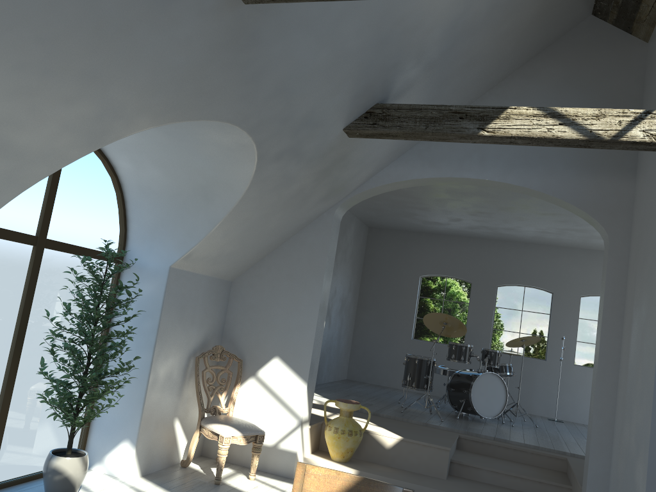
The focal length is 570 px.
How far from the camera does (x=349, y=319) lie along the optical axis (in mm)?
10514

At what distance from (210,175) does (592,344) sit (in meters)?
7.78

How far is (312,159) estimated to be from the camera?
15.6 feet

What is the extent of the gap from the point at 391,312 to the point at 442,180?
17.7 feet

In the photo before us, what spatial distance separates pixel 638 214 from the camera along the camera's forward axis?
4.74 metres

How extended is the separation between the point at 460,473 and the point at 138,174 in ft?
14.4

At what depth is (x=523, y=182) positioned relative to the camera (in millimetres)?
5320

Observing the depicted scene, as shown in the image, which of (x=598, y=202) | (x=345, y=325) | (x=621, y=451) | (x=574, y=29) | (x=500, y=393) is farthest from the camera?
(x=345, y=325)

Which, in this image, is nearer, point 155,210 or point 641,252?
point 641,252

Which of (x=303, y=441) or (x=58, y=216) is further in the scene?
(x=303, y=441)

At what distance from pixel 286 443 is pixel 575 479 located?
2.81 m

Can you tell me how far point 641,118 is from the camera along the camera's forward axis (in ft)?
12.9

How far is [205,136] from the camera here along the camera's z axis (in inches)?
162

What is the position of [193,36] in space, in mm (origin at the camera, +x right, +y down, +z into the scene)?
(-688, -1073, 2913)

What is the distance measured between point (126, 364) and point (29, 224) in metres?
1.29

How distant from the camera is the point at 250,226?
17.0 ft

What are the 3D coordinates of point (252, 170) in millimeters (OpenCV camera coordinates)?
(-586, -581, 4388)

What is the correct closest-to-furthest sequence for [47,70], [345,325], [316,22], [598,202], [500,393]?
1. [47,70]
2. [316,22]
3. [598,202]
4. [500,393]
5. [345,325]

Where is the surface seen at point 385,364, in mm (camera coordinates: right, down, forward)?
(1067, 2211, 10571)

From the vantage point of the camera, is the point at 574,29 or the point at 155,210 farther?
the point at 574,29

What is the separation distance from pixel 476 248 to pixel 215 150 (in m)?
7.13

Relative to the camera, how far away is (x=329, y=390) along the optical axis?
8.65 meters

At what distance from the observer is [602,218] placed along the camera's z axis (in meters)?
5.06
